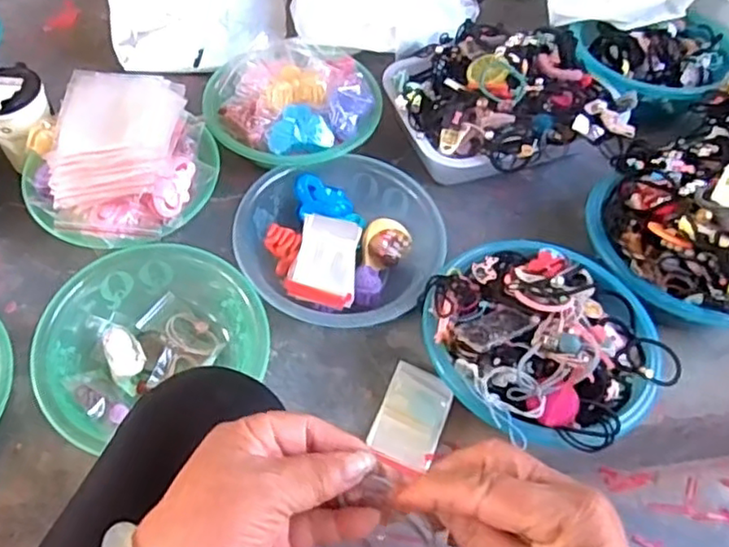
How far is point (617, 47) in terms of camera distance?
38.01 inches

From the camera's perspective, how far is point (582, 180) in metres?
0.919

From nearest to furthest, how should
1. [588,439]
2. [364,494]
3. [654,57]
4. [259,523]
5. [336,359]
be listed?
1. [259,523]
2. [364,494]
3. [588,439]
4. [336,359]
5. [654,57]

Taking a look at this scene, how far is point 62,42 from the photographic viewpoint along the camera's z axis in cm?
98.5

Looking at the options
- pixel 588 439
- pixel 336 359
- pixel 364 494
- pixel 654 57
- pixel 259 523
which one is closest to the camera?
pixel 259 523

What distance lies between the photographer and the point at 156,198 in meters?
0.712

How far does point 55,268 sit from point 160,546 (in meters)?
0.578

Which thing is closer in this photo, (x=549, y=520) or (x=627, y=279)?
(x=549, y=520)

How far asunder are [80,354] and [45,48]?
580mm

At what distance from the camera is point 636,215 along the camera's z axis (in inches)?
30.81

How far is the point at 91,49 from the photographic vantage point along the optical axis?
99.2 cm

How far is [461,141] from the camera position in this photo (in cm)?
82.1

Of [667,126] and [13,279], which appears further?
[667,126]

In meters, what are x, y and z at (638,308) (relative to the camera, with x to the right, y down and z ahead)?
(0.273, 0.033, 0.719)

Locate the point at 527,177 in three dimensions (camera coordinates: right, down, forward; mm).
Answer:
(218, -137, 929)

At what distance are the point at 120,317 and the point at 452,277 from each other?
14.95 inches

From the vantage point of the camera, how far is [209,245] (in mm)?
811

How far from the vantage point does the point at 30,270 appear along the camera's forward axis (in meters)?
0.747

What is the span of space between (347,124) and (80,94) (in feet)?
1.126

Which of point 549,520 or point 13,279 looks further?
point 13,279

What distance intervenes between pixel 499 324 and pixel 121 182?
1.374 ft

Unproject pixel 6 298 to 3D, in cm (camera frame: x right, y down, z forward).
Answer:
(-44.0, 3.1, 73.0)

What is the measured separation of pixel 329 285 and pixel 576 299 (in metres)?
0.249
